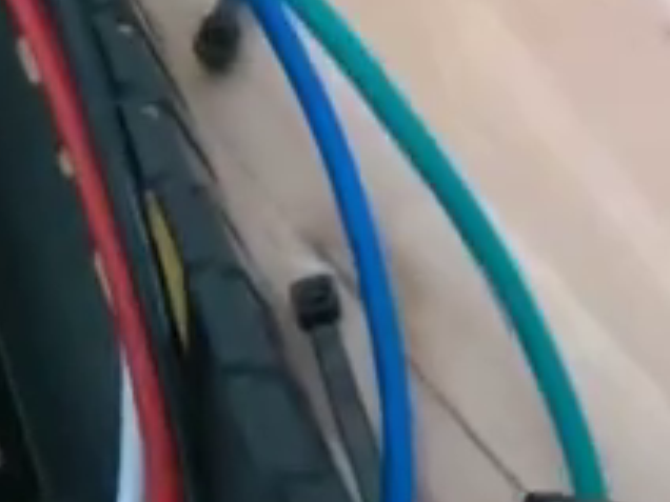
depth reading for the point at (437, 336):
16.9 cm
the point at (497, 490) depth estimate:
15.9 cm
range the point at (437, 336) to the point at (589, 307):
2.4 cm
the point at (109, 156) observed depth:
15.0 cm
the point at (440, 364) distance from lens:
16.7 cm
